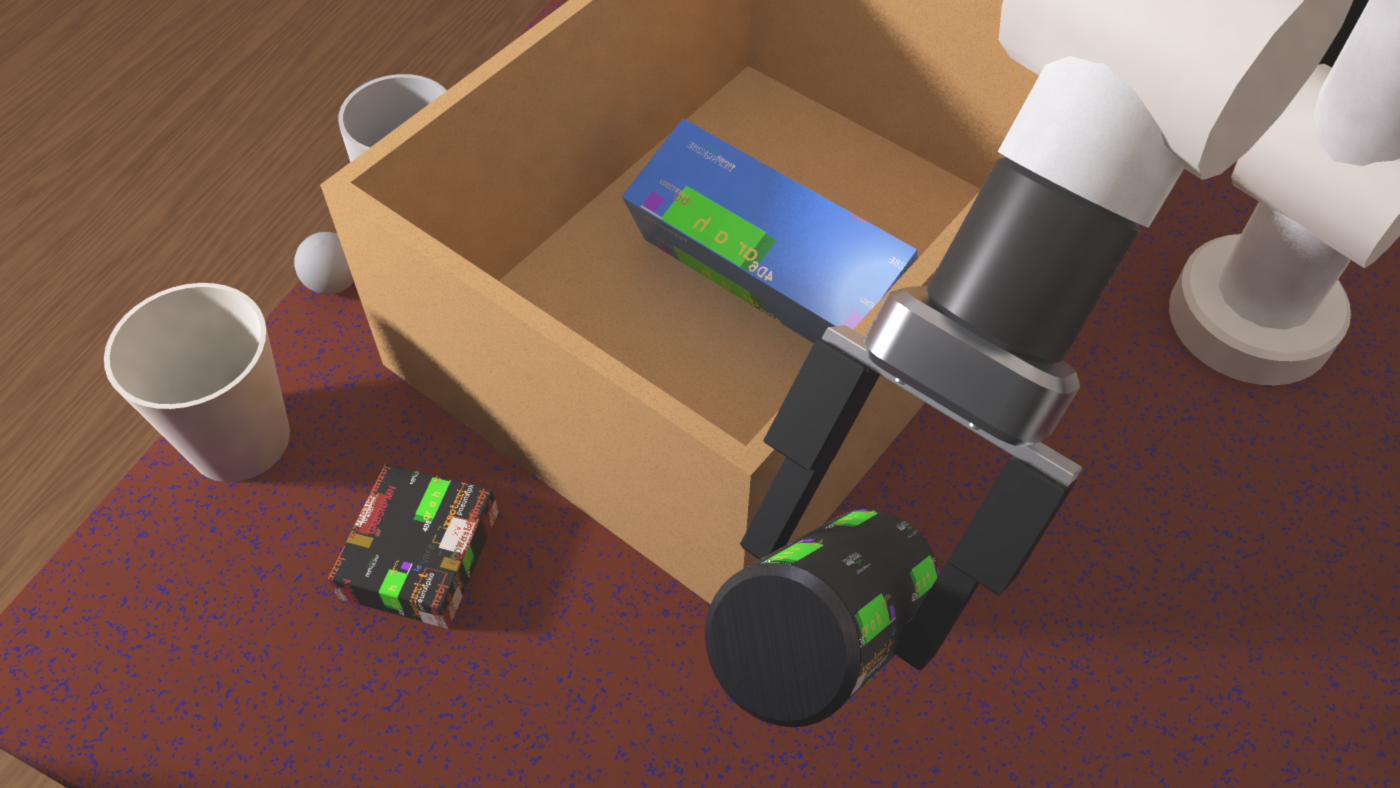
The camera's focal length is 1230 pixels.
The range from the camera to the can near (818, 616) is 0.469m.
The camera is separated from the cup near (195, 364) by 0.765m.
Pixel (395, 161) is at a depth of 0.703m.
